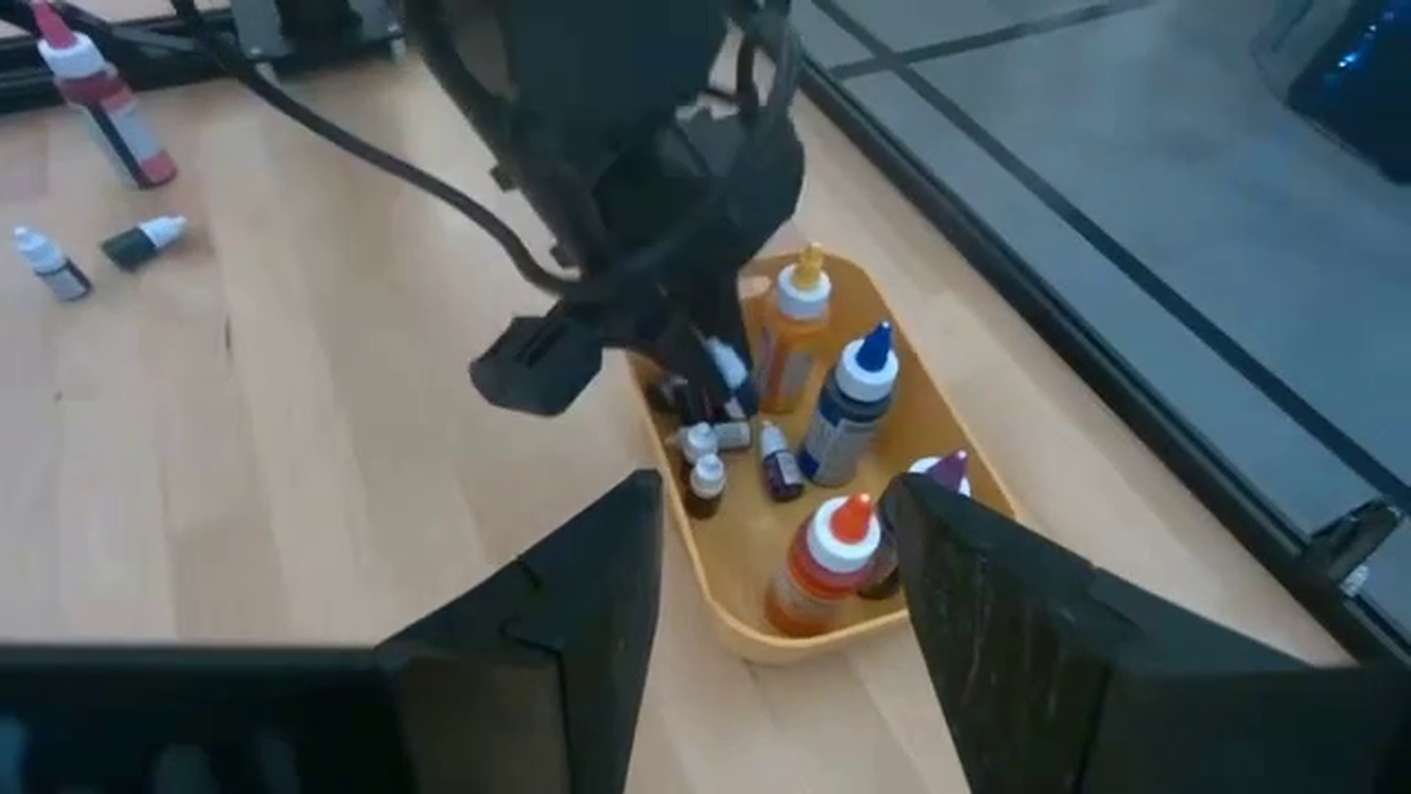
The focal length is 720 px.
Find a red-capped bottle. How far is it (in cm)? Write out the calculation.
Pixel: (95, 91)
Edge pixels: (77, 109), (120, 78)
Span in pixels = √((120 − 77)² + (109 − 78)²) = 53 px
Actual span ≈ 3.2 cm
Distance from the camera = focal length × actual span / span in pixels = 720 × 3.2 / 53 = 43.5 cm
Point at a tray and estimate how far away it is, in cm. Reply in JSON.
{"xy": [737, 541], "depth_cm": 38.1}
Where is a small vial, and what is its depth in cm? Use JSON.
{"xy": [708, 473], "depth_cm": 35.8}
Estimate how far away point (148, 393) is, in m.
0.41
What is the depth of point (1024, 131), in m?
2.21
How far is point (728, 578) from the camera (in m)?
0.37
